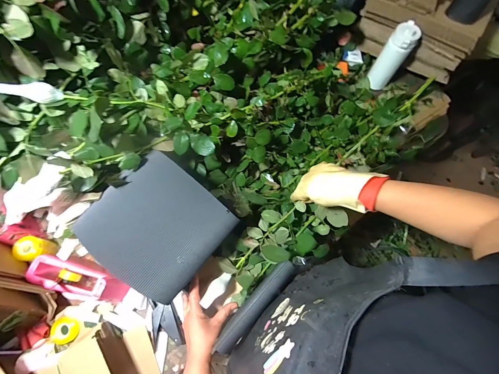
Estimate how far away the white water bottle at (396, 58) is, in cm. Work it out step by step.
Endpoints: (415, 24), (369, 86)
Physical size ≈ 24.4 cm
Size in the image = √((415 - 369)² + (86 - 24)²) = 77 px
Focal length ≈ 240 px
Distance = focal length · physical size / size in the image = 240 · 24.4 / 77 = 76.1 cm
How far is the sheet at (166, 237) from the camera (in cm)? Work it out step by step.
Endpoints: (196, 178), (110, 273)
Physical size ≈ 23.9 cm
Size in the image = √((196 - 110)² + (273 - 178)²) = 128 px
Distance = focal length · physical size / size in the image = 240 · 23.9 / 128 = 44.8 cm
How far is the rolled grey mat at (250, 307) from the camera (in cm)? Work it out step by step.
Endpoints: (292, 262), (215, 352)
Physical size ≈ 23.8 cm
Size in the image = √((292 - 215)² + (352 - 262)²) = 118 px
Distance = focal length · physical size / size in the image = 240 · 23.8 / 118 = 48.4 cm
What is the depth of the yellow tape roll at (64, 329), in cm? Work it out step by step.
Endpoints: (50, 331), (79, 331)
Physical size ≈ 7.3 cm
Size in the image = 79 - 50 = 29 px
Distance = focal length · physical size / size in the image = 240 · 7.3 / 29 = 60.4 cm
